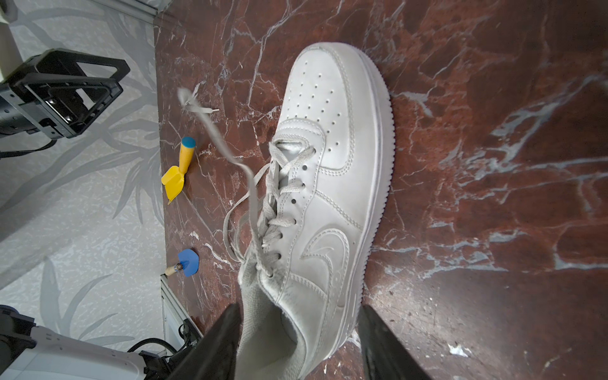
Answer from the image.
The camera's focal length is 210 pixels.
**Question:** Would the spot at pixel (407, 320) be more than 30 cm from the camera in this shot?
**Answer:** No

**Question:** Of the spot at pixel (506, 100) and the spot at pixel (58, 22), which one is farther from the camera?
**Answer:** The spot at pixel (58, 22)

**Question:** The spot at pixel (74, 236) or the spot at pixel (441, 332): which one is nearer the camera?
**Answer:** The spot at pixel (441, 332)

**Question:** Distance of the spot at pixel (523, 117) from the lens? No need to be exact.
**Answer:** About 13 cm

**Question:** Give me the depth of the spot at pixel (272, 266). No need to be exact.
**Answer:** About 15 cm

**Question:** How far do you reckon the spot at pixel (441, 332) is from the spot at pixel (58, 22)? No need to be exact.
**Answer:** About 84 cm

